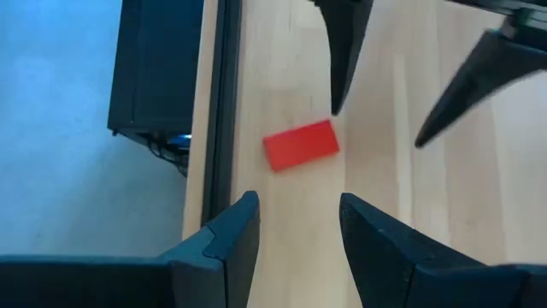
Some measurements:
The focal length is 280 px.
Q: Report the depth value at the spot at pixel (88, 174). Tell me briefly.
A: Looking through the camera, the spot at pixel (88, 174) is about 104.5 cm away.
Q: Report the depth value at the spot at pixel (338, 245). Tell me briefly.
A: Looking through the camera, the spot at pixel (338, 245) is about 23.3 cm away.
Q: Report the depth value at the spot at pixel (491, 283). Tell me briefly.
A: Looking through the camera, the spot at pixel (491, 283) is about 4.0 cm away.
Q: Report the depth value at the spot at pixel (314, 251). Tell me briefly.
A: Looking through the camera, the spot at pixel (314, 251) is about 23.2 cm away.
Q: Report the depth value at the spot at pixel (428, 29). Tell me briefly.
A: Looking through the camera, the spot at pixel (428, 29) is about 27.1 cm away.
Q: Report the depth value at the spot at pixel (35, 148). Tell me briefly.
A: Looking through the camera, the spot at pixel (35, 148) is about 105.9 cm away.
